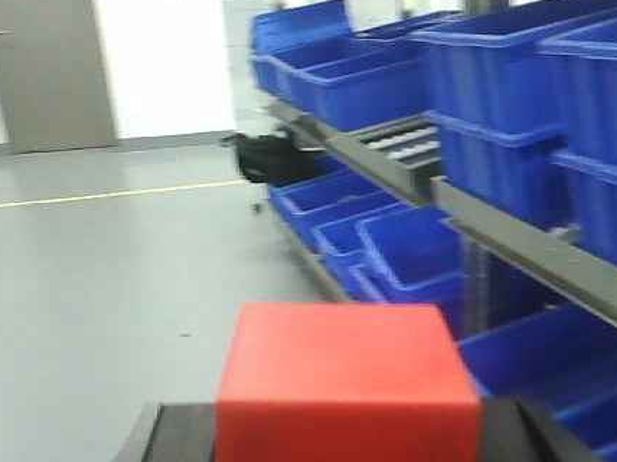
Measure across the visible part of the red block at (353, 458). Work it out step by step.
Actual span ≈ 3.3 cm
Edges: (216, 458), (475, 458)
Span in the image = 475 − 216 = 259 px
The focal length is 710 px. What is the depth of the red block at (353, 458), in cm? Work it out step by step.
Depth = focal length × actual span / span in the image = 710 × 3.3 / 259 = 9.0 cm
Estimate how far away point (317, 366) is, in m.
0.095
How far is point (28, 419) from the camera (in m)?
2.632
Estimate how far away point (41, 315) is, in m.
3.467
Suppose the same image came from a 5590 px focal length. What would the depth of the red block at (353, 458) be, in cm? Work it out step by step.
Depth = focal length × actual span / span in the image = 5590 × 3.3 / 259 = 71.2 cm
